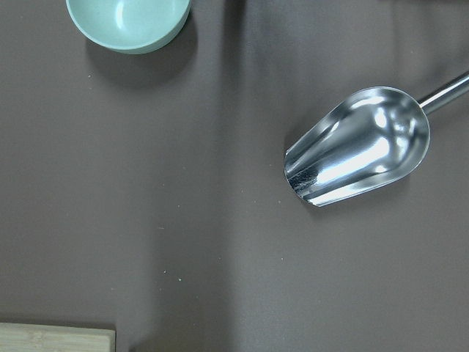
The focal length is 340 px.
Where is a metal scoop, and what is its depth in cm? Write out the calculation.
Position in the image: (371, 139)
Edges: (364, 89), (397, 179)
Span in pixels = √((397 - 364)² + (179 - 89)²) = 96 px
Actual span ≈ 9.9 cm
Depth = focal length · actual span / span in pixels = 340 · 9.9 / 96 = 35.1 cm
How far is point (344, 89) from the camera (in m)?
0.388
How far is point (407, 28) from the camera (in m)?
0.386
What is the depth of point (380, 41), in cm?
38.7
